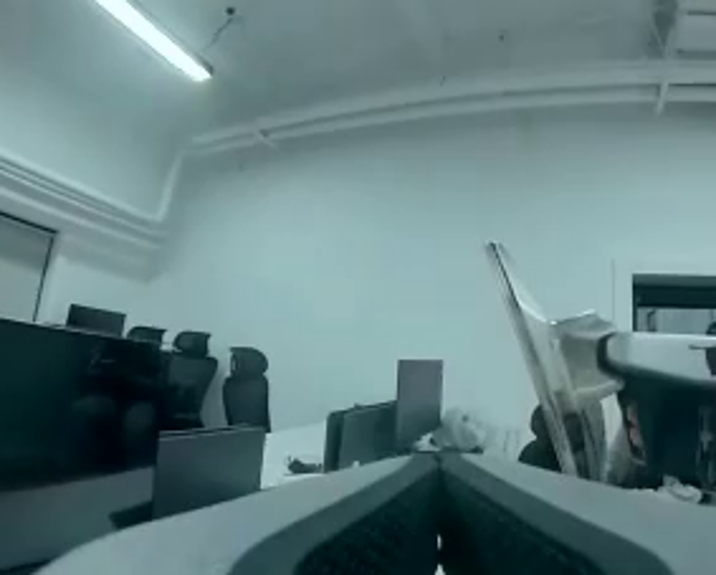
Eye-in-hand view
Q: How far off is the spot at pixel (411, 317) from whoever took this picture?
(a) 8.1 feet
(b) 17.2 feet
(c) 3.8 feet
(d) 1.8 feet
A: a
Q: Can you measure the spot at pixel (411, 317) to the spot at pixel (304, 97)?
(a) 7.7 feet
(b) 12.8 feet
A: a
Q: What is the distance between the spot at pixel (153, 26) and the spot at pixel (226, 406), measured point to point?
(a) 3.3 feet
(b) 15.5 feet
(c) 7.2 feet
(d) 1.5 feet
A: c
